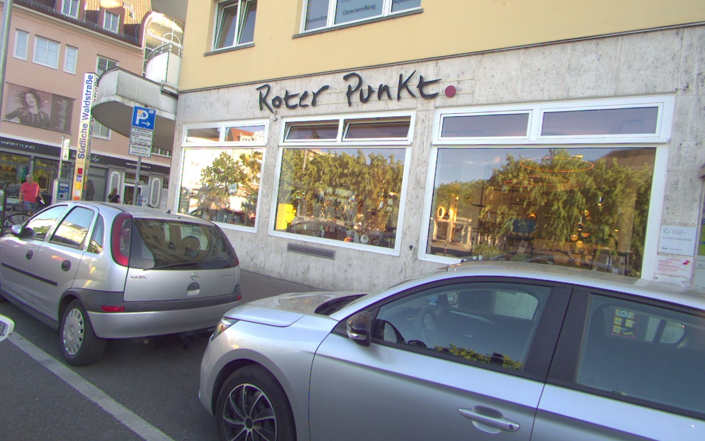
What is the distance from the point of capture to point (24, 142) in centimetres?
2111

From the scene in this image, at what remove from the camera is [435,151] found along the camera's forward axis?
640 centimetres

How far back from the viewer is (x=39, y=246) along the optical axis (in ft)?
12.4

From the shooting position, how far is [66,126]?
2230 cm

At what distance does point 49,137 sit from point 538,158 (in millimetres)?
26938

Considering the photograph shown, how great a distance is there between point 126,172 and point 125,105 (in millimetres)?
18090

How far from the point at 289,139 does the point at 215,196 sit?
3.04 meters

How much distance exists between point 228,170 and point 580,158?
9507 mm

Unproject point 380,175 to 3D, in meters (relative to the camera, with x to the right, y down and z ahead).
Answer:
(0.90, -1.80, 12.47)

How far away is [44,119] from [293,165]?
22.0 m

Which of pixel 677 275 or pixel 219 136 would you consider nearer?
pixel 677 275

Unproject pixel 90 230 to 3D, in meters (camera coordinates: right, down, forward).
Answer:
(-2.52, 0.00, 3.48)

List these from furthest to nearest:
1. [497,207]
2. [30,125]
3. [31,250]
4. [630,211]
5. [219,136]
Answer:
[30,125] > [497,207] > [219,136] > [630,211] > [31,250]

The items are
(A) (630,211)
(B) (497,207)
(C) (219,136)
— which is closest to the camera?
(A) (630,211)

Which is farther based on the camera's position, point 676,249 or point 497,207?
point 497,207

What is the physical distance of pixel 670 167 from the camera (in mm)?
4755

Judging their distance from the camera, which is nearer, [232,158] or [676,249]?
[676,249]

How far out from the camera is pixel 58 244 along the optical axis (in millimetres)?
3674

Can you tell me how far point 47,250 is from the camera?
3.60 m

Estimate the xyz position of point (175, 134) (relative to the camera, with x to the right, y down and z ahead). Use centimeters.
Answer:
(-597, -307, 1211)

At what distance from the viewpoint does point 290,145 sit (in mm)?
8032

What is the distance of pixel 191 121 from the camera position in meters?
9.86

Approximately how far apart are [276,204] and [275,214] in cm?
23
